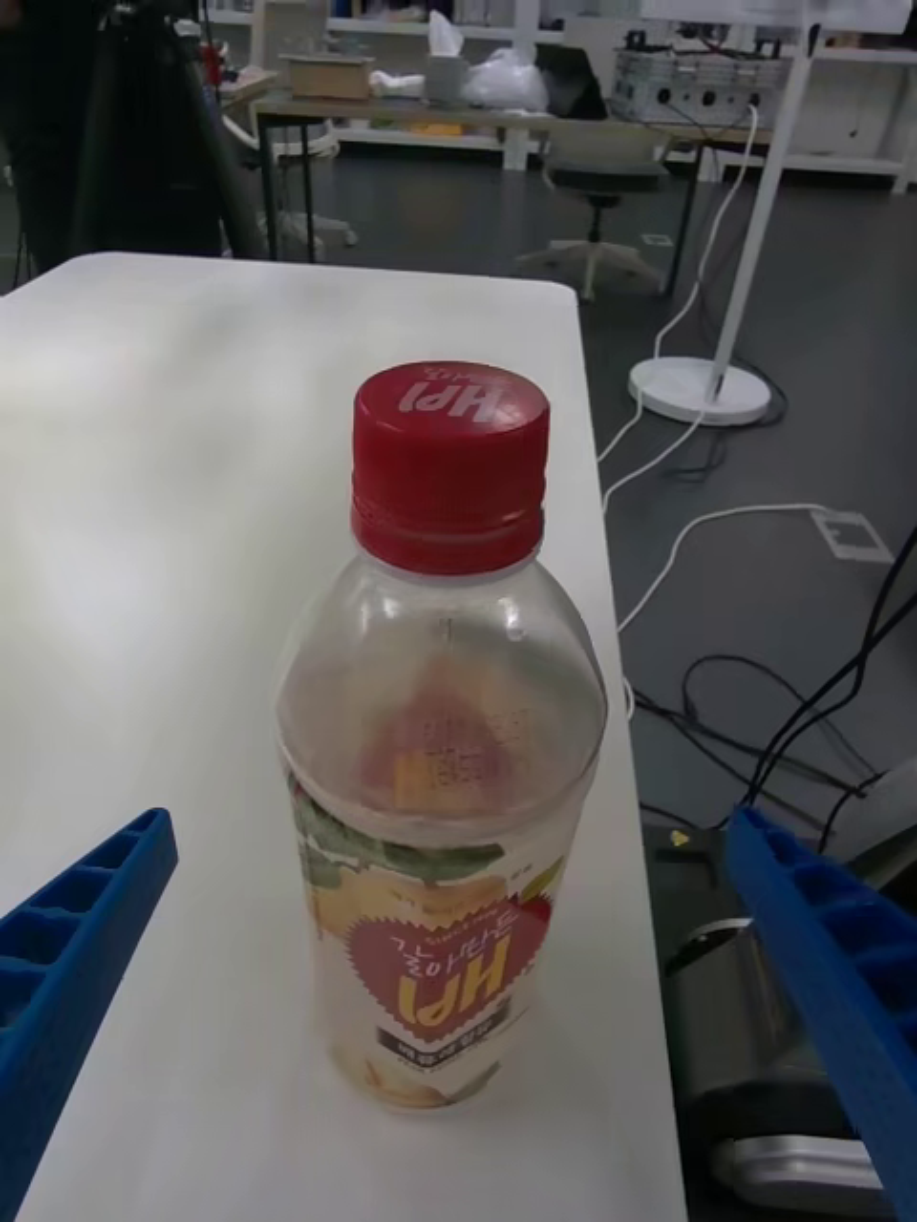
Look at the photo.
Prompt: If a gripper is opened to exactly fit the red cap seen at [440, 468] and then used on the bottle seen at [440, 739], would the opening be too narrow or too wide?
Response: Too narrow

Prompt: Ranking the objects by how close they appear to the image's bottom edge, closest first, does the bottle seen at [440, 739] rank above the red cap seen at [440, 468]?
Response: Yes

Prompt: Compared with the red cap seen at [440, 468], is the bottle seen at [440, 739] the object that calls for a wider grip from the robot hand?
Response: Yes

